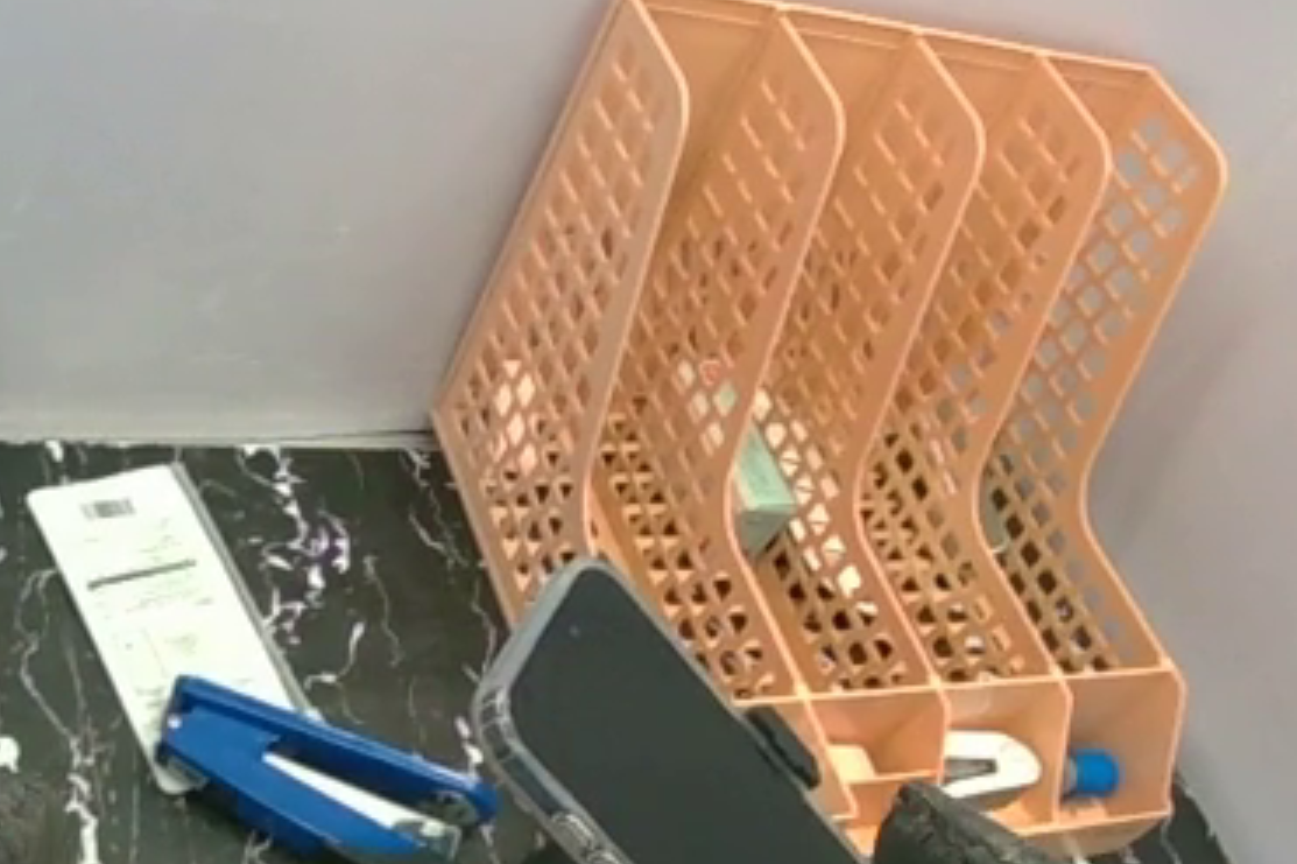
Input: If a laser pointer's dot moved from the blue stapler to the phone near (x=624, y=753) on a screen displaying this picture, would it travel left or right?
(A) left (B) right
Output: (B) right
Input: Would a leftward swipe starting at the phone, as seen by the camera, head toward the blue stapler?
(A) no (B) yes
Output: (B) yes
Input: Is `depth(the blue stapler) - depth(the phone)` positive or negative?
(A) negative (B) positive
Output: (B) positive
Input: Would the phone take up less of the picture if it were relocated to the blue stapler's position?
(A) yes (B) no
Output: (A) yes
